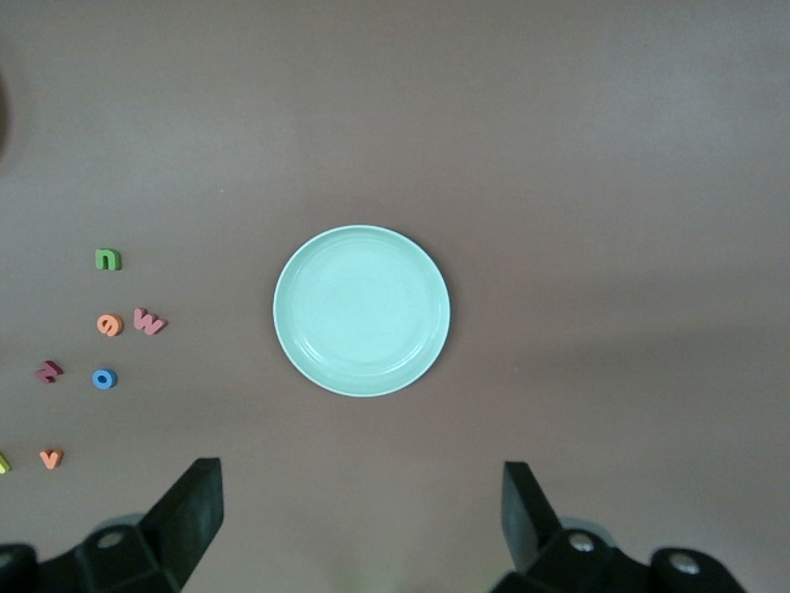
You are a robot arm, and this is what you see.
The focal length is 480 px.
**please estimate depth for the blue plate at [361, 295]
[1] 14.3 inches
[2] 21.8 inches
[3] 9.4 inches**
2

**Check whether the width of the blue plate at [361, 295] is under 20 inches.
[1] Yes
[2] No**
1

